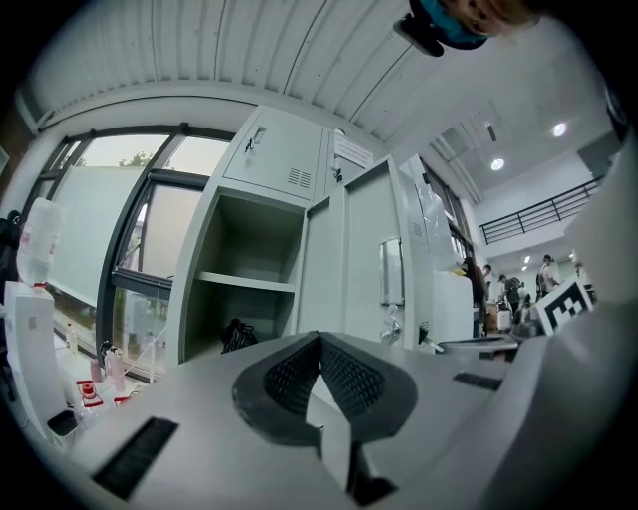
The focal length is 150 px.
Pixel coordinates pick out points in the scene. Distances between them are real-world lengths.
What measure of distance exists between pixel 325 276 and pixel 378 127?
6.337 ft

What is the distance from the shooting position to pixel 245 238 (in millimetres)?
690

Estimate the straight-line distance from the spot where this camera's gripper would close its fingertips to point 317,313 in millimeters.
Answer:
187

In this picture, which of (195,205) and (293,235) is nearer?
(293,235)

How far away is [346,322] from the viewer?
0.746ft

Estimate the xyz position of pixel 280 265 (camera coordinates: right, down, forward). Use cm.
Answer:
(-18.1, 4.4, 73.3)

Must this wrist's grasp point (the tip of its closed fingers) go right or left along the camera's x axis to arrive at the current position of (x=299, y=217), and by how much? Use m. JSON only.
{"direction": "left", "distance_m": 0.061}

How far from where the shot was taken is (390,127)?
1269mm

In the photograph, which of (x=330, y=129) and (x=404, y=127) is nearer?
(x=330, y=129)

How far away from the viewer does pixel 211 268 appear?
17.85 inches

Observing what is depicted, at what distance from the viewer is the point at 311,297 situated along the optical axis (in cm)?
31.9

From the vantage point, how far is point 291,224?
506mm

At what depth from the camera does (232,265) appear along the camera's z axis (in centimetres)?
64.4

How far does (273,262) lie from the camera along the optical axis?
724mm

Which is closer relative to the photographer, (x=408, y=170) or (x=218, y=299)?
(x=218, y=299)

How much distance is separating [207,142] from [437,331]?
230.7cm

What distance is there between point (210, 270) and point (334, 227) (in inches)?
16.77

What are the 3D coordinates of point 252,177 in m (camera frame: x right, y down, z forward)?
(-0.176, -0.216, 0.365)

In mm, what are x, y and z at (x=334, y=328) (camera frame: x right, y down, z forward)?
(28, 117, 229)

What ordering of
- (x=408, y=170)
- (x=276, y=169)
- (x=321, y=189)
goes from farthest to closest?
(x=408, y=170)
(x=321, y=189)
(x=276, y=169)

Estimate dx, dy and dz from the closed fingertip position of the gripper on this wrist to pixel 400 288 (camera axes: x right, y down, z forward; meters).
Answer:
(0.093, -0.015, 0.057)

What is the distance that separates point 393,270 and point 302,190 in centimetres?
34.9

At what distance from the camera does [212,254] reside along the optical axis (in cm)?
42.8

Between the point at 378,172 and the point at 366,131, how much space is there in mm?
1796

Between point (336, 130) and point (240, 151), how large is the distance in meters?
0.54

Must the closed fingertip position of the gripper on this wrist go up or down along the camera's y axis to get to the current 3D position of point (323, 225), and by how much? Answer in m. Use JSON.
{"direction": "up", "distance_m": 0.126}

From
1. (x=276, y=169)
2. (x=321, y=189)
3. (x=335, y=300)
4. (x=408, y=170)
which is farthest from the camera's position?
(x=408, y=170)
